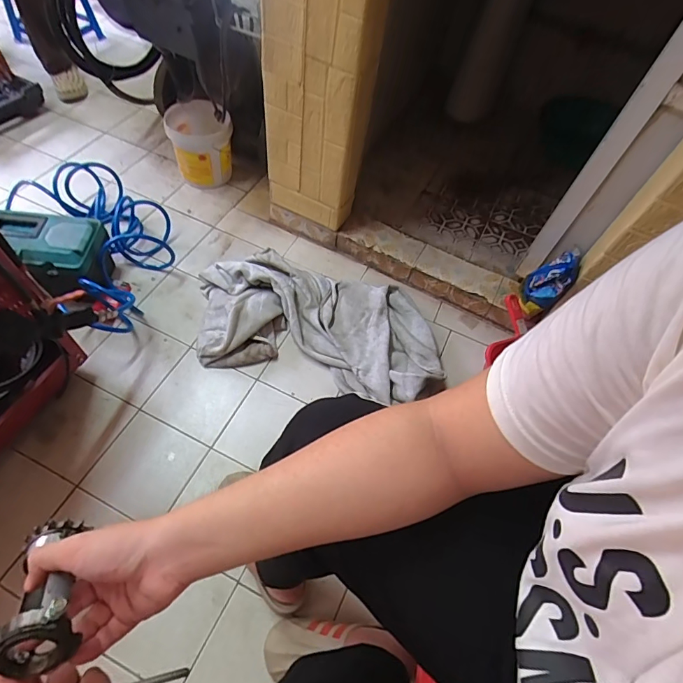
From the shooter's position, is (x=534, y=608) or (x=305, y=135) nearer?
(x=534, y=608)

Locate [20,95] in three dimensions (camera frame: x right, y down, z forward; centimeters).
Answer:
(-118.9, -91.1, 155.0)

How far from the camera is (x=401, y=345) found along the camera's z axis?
116.4cm

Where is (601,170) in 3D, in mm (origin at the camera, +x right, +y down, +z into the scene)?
(597, -392, 990)

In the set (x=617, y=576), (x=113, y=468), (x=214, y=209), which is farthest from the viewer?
(x=214, y=209)

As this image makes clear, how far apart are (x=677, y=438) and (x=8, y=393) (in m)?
1.120

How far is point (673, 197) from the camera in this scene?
851 mm

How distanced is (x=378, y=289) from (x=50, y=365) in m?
0.836

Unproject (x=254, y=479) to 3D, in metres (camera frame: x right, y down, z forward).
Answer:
(-0.076, 0.120, 0.370)

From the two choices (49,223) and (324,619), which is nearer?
(324,619)

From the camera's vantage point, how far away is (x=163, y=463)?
961 mm

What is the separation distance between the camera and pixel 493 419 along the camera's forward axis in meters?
0.318

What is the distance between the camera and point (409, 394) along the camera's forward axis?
40.11 inches

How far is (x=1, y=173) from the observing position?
1.470m

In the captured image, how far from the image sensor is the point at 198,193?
147.2 centimetres

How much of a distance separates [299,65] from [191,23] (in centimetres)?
34.0

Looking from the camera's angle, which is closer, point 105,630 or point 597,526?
point 597,526

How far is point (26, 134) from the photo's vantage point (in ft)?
5.173

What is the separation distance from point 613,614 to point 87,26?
110.93 inches

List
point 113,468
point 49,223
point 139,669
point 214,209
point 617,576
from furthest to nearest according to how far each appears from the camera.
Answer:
point 214,209 > point 49,223 > point 113,468 > point 139,669 > point 617,576

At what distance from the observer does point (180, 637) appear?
782mm

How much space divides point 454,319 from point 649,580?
1.101 meters

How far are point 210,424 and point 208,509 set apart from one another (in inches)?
27.34
